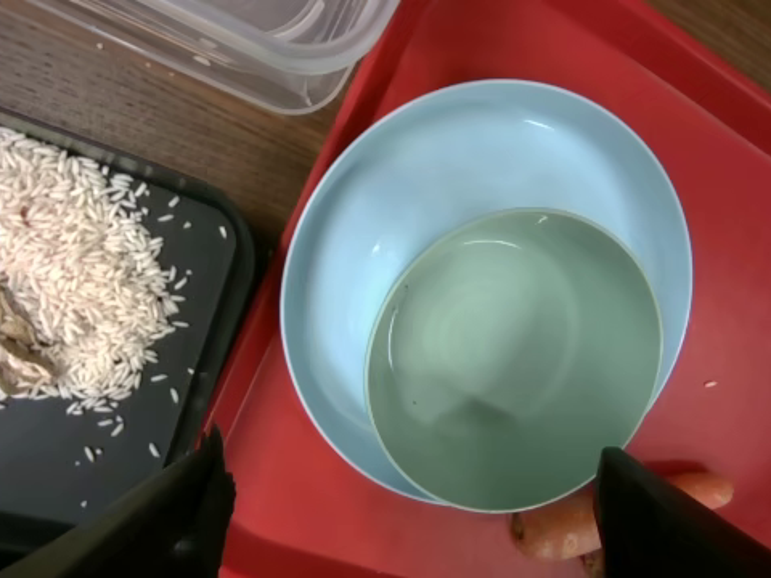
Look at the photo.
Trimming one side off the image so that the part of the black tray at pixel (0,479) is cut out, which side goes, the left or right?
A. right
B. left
B
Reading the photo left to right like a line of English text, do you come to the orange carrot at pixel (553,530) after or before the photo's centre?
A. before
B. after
B
